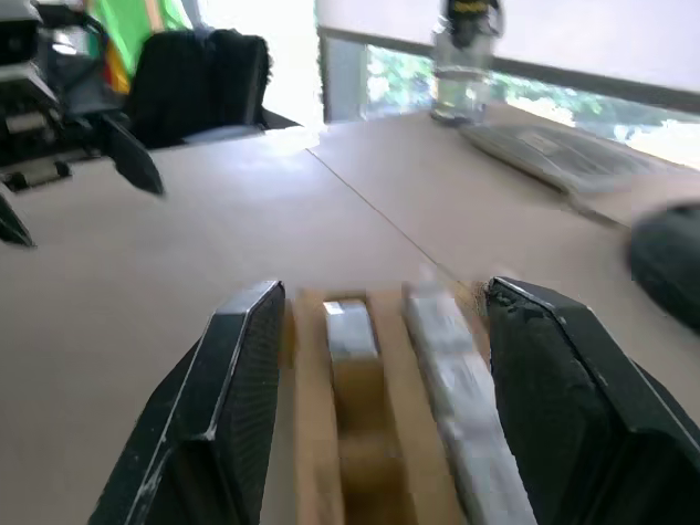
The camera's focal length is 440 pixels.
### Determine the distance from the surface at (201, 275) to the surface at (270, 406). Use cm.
The Euclidean distance from the surface at (201, 275) to the surface at (270, 406) measures 28.1 cm.

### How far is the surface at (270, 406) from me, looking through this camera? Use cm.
The surface at (270, 406) sits 8.4 cm from the camera.

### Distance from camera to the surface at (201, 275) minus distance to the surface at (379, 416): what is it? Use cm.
The surface at (201, 275) sits deeper in the scene than the surface at (379, 416), by 13.5 cm.

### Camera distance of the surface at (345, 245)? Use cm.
Measured from the camera, the surface at (345, 245) is 38.3 cm away.

